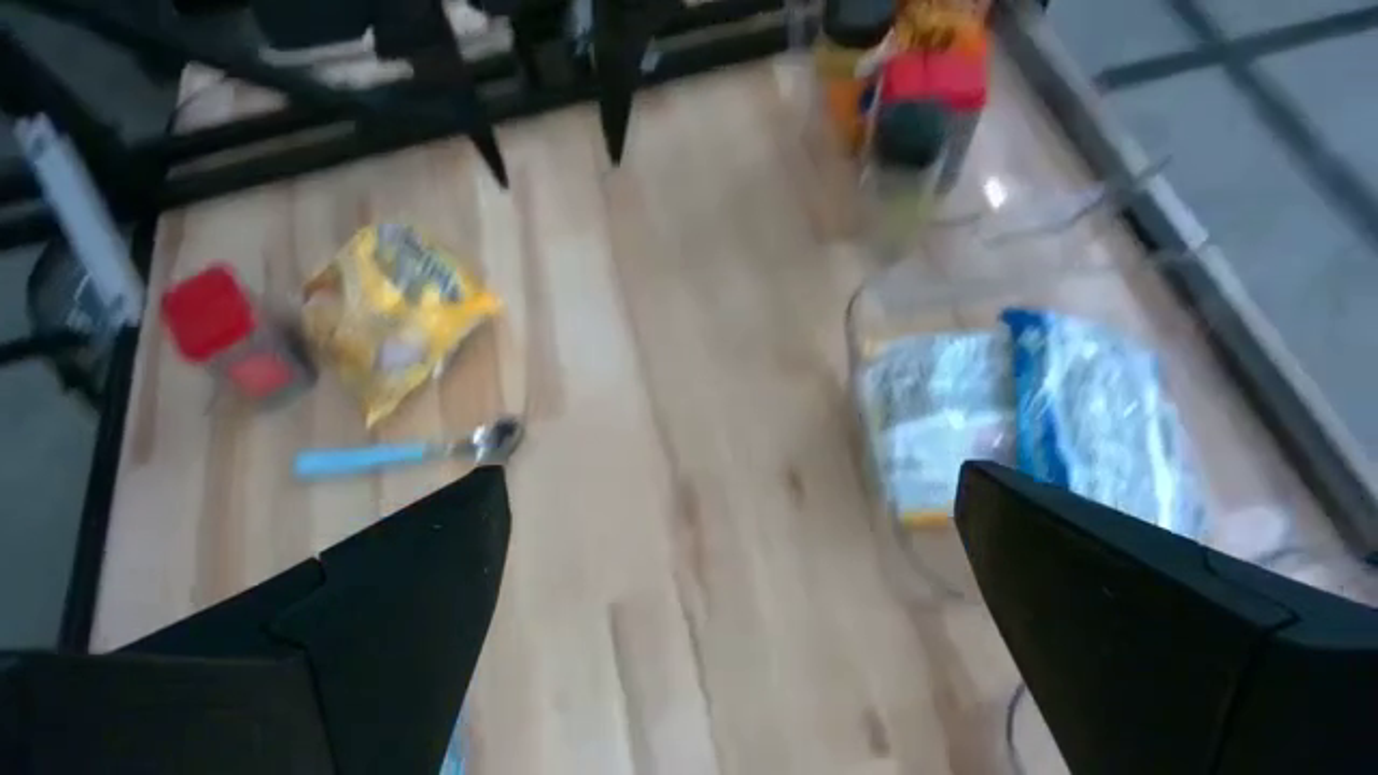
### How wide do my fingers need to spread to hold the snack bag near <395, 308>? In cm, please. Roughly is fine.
Roughly 11 centimetres

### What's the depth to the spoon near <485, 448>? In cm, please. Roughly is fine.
Roughly 45 centimetres

